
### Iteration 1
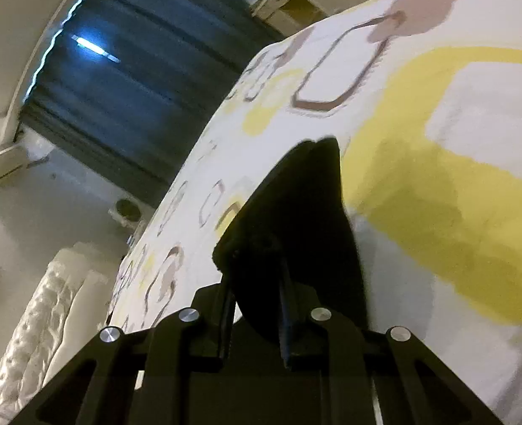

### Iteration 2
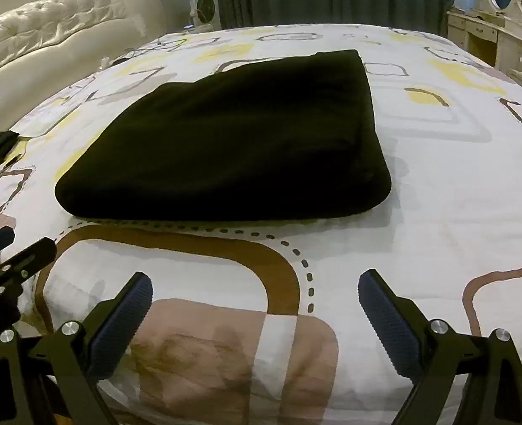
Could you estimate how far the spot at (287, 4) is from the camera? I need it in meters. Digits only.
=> 2.23
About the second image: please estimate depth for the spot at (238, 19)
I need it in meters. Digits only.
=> 2.45
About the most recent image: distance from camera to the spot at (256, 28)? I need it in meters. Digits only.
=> 1.24
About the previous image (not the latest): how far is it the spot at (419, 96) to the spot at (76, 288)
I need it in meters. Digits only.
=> 2.06
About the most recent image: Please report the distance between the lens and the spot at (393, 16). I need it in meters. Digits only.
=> 2.00
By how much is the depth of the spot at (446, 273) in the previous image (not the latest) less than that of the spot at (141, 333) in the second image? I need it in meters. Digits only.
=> 0.03
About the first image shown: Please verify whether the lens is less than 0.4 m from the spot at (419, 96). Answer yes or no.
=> Yes
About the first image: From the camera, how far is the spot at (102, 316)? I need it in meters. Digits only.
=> 1.37
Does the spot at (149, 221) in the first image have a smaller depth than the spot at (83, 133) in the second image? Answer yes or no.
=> No
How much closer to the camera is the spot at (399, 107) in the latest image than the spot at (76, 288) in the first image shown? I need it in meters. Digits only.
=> 1.13
